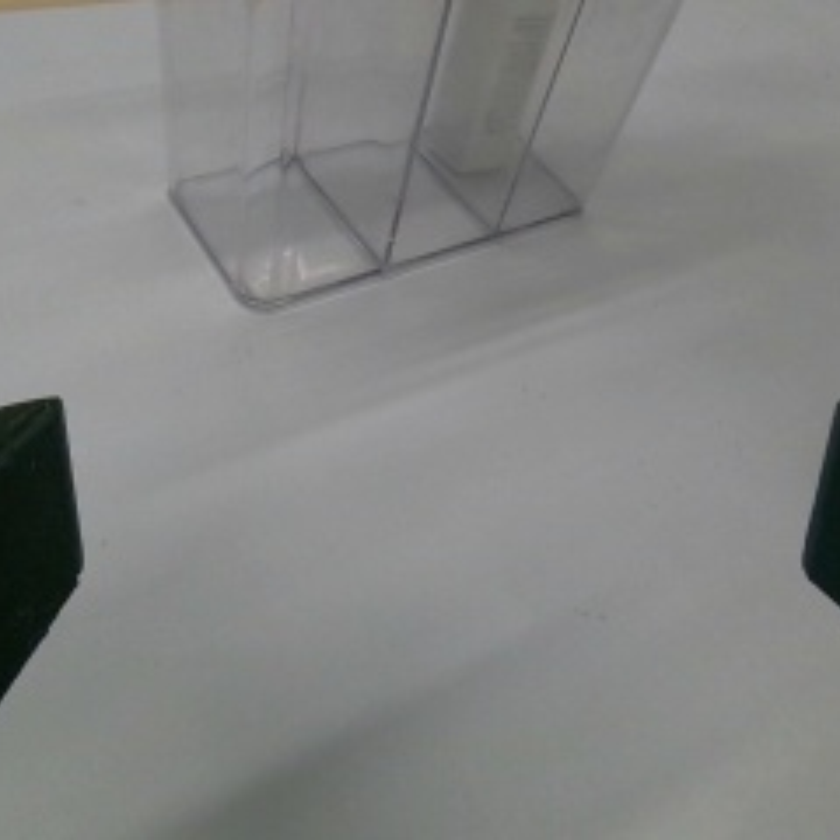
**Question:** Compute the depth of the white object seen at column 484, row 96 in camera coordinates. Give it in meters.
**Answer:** 0.186

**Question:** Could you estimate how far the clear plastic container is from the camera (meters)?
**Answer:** 0.171

